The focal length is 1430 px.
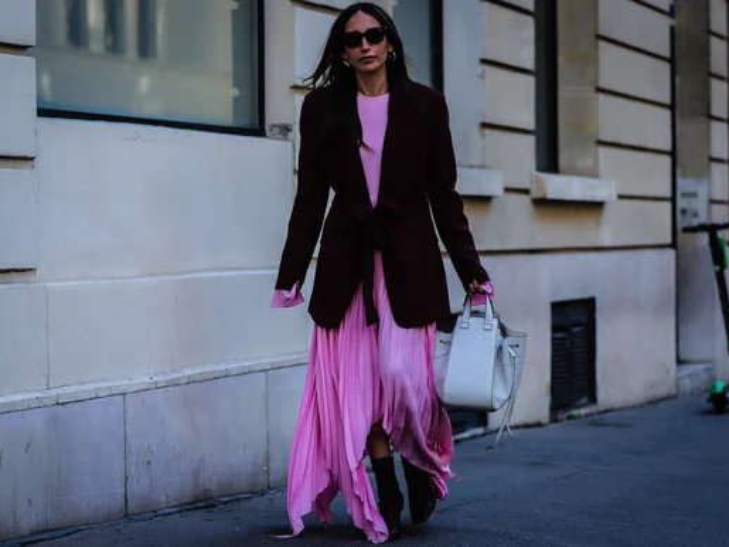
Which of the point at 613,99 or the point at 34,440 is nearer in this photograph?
the point at 34,440

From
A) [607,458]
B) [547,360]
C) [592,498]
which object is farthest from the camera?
[547,360]

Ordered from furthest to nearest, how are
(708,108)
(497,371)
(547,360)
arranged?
(708,108) > (547,360) > (497,371)

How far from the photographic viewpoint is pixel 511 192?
9.79m

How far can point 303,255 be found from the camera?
560cm

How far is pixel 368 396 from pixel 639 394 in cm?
665

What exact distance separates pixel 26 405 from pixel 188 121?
1.93 m

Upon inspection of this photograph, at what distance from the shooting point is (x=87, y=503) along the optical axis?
5870 mm

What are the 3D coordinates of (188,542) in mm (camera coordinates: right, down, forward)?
(-686, 1049, 5604)

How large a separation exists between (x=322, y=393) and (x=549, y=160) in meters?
5.92

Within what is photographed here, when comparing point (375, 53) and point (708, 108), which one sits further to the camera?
point (708, 108)

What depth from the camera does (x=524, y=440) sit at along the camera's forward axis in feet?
30.5

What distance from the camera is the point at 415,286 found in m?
5.51

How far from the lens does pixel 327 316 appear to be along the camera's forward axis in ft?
18.2

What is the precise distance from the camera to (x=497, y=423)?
9.45 m

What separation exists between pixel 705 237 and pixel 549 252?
13.0ft

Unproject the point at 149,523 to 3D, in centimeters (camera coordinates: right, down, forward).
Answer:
(-90, 104, 598)

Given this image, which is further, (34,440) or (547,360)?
(547,360)

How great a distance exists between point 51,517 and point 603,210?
6496mm

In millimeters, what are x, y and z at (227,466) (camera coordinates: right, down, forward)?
(-638, 899, 6666)

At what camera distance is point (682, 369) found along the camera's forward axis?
1320cm

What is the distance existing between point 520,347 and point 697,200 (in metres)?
8.62

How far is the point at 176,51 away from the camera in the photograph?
275 inches
